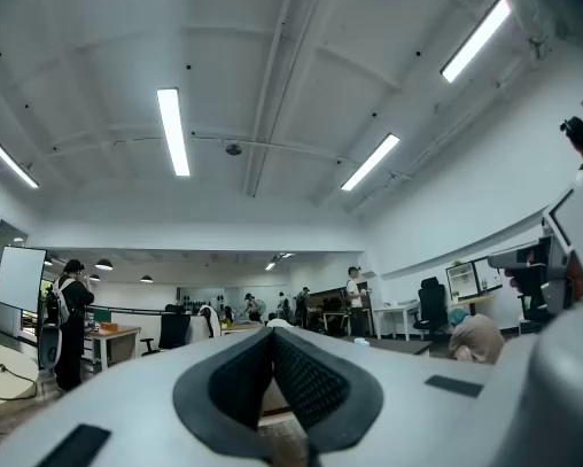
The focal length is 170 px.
Relative to the camera, is the surface at 298,129 nearer than the surface at 216,87?
(A) Yes (B) No
B
What is the distance between the surface at 301,192 and the surface at 216,87, measured point to point?
(A) 460 centimeters (B) 268 centimeters
B
The surface at 273,149 is less than 100 centimeters from camera, true?
(A) Yes (B) No
B
Between the surface at 282,222 and the surface at 266,131, which is at greater depth?
(A) the surface at 282,222 (B) the surface at 266,131
A
camera to the surface at 301,192 distance pls
(A) 396 centimeters (B) 565 centimeters (C) 1148 centimeters (D) 805 centimeters
A
The surface at 119,275: more than 900 centimeters from the lens or not?
(A) No (B) Yes
A
